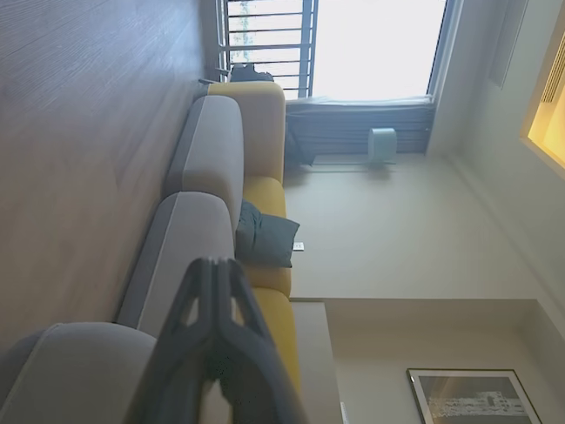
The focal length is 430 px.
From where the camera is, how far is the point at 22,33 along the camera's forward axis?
2.668ft

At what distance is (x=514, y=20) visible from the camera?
3.107 metres

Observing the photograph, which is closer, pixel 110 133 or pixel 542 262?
pixel 110 133

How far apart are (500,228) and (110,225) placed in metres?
2.615

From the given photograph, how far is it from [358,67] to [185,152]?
209.1 cm

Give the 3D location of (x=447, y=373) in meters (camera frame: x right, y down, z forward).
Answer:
(0.861, 0.860, 2.352)

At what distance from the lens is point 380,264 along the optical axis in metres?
2.686

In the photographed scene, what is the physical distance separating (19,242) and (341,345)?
1994 mm

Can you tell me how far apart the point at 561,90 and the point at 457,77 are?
76.6 centimetres

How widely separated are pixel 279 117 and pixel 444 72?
1.472 meters

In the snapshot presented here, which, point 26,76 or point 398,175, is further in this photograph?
point 398,175

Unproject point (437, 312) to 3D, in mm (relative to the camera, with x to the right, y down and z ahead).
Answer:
(868, 571, 2534)

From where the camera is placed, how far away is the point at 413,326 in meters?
2.581

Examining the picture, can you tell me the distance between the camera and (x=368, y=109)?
3.629 metres

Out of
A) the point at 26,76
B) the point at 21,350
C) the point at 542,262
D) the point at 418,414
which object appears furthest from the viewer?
the point at 542,262

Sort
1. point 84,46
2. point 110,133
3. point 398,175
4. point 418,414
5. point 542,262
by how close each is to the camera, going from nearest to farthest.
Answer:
point 84,46 < point 110,133 < point 418,414 < point 542,262 < point 398,175

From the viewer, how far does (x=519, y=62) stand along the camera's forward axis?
305.5cm

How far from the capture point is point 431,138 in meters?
3.729

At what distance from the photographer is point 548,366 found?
7.839 feet

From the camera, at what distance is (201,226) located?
5.264 ft

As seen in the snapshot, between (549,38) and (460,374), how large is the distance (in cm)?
207.6

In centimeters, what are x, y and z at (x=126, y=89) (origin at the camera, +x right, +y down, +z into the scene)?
(-56.0, -44.2, 147.7)
